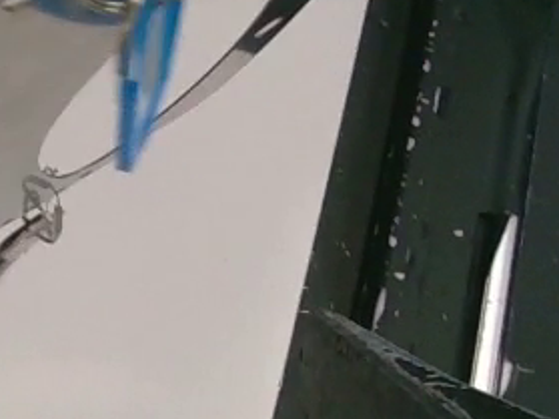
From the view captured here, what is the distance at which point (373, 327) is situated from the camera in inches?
16.66

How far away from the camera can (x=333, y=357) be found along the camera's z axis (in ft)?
0.461

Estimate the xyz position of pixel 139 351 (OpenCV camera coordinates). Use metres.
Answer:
(-0.065, 0.066, 0.393)

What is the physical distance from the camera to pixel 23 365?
37.5cm

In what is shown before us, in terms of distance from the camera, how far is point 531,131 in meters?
0.481

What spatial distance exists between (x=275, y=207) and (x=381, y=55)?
0.355 ft

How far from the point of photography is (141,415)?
1.258ft

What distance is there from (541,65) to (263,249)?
7.20 inches

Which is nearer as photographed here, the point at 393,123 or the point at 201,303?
the point at 201,303

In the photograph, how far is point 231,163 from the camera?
0.438 metres

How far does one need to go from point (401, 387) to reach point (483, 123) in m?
0.377

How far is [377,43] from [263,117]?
0.080 metres

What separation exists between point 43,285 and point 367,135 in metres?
0.184

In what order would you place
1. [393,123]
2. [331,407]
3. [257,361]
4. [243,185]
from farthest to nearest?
[393,123] > [243,185] > [257,361] > [331,407]

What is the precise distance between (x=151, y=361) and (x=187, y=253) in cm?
5.5

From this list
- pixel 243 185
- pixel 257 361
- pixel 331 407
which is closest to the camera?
pixel 331 407

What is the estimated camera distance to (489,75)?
1.599ft

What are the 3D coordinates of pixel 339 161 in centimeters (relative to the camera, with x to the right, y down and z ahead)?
(2.7, -2.4, 45.5)

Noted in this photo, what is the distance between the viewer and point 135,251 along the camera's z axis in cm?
40.8

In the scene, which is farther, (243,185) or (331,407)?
(243,185)

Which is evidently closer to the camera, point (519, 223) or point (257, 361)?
point (257, 361)

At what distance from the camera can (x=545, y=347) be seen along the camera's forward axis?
440 mm

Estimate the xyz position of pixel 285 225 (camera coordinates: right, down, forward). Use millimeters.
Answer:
(1, 8, 434)
